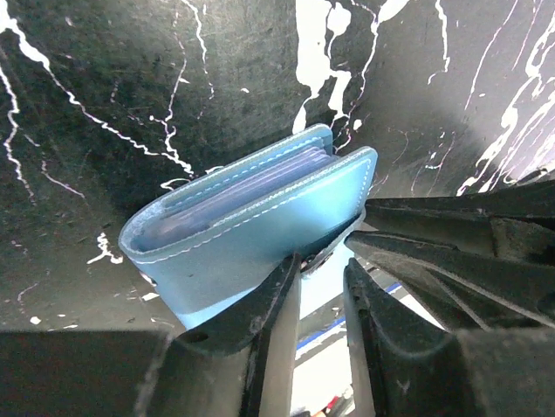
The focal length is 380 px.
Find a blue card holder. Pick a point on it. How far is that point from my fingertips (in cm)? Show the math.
Where the fingertips would meet: pixel (318, 256), depth ≈ 14.9 cm
Blue card holder: pixel (273, 207), depth ≈ 11.1 cm
Ahead = object depth - fingertip depth = 11.1 - 14.9 = -3.8 cm
Right of the fingertips ≈ -1.3 cm
Down from the fingertips ≈ -1.9 cm
Straight-line distance = sqrt(ahead^2 + right^2 + down^2) = sqrt((-3.8)^2 + (-1.3)^2 + (-1.9)^2) = 4.4 cm
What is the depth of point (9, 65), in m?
0.065
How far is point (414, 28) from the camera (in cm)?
11.9
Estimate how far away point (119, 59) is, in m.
0.075
